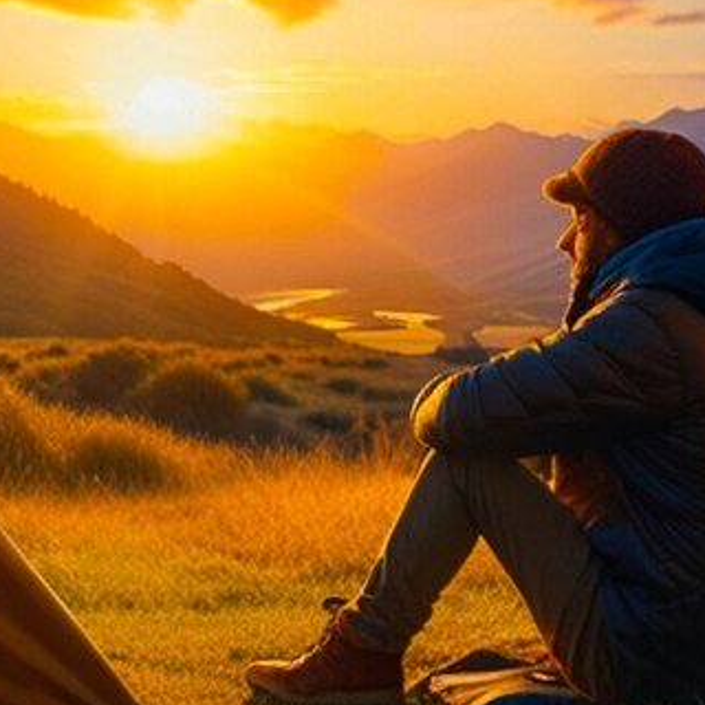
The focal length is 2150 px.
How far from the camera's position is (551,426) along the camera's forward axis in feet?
15.1

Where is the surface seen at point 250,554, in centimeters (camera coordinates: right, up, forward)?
(-39, -77, 825)

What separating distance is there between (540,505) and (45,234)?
41.5 m

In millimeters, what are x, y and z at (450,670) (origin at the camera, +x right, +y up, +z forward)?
(234, -764, 5222)

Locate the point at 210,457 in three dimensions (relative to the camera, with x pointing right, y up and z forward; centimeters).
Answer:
(-77, -57, 1162)

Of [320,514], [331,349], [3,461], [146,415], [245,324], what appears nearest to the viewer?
[320,514]

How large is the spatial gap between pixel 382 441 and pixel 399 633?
6.57 meters

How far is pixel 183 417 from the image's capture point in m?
16.8

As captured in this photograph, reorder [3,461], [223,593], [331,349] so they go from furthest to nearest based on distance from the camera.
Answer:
1. [331,349]
2. [3,461]
3. [223,593]

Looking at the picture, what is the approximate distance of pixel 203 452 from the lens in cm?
1182

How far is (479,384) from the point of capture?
462 centimetres

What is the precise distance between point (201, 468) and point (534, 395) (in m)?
6.79

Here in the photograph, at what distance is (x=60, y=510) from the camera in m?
9.93

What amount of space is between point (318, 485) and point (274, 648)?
4470mm

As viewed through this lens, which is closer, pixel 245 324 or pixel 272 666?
pixel 272 666

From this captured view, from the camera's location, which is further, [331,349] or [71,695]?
[331,349]

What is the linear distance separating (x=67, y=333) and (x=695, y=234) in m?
34.0

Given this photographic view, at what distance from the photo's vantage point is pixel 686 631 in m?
4.68

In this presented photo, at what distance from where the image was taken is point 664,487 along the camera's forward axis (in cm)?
464

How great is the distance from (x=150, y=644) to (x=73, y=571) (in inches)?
65.8

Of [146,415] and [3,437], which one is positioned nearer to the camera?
[3,437]

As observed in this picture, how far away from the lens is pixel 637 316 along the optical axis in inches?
179

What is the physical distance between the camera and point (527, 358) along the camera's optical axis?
4576 mm
